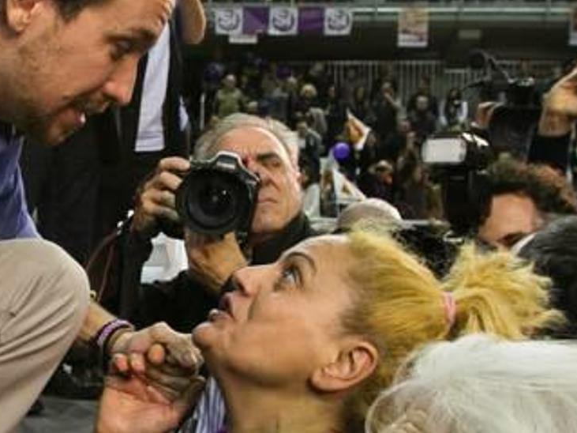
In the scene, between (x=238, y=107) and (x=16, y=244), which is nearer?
(x=16, y=244)

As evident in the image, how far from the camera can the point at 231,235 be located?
2.09 metres

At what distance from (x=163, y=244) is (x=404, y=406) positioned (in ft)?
6.45

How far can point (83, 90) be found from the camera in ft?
4.92

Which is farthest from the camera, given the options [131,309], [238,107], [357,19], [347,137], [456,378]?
[357,19]

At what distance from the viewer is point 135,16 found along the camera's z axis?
148 cm

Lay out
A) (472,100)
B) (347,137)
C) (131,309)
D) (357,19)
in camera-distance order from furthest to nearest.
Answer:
(357,19)
(347,137)
(472,100)
(131,309)

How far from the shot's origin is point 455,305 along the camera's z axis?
5.32 ft

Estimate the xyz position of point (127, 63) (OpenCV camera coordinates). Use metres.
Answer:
(-0.20, -0.19, 1.52)

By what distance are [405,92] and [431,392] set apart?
16.0 meters

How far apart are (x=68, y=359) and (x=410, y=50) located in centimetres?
1672

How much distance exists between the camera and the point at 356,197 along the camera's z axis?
5468 millimetres

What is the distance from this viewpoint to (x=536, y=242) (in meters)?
1.91

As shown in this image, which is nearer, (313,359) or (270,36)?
(313,359)

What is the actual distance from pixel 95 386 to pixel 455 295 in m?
1.20

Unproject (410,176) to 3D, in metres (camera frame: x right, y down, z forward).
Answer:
(1.00, -0.33, 10.09)

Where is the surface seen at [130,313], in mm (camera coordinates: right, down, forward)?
(-295, 181, 2262)

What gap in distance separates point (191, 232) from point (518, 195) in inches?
34.8

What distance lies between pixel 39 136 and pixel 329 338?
462mm

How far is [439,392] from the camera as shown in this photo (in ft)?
3.83

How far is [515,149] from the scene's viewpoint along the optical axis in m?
3.09

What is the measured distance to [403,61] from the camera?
1774 centimetres

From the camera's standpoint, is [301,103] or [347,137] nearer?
[347,137]
